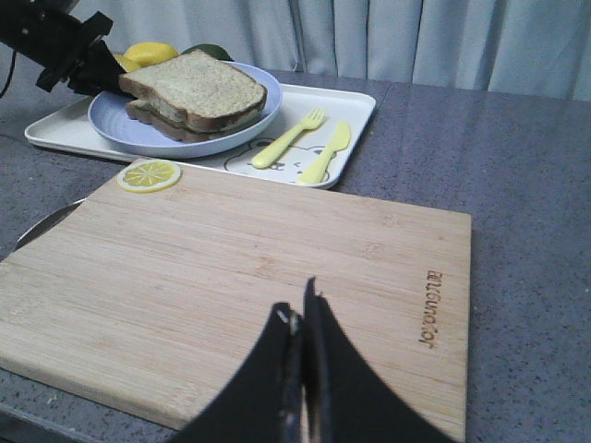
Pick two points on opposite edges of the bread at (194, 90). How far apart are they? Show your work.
True size ≈ 16.3 cm
Edges: (123, 74), (263, 107)
Apparent size = sqrt((263 - 123)^2 + (107 - 74)^2) = 144 px
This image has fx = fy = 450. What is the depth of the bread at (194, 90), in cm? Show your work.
Distance from the camera = focal length * true size / apparent size = 450 * 16.3 / 144 = 50.9 cm
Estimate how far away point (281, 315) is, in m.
0.103
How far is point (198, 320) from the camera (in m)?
0.288
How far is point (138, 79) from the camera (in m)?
0.504
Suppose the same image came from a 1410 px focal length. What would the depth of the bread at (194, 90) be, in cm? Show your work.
Distance from the camera = focal length * true size / apparent size = 1410 * 16.3 / 144 = 159.6 cm
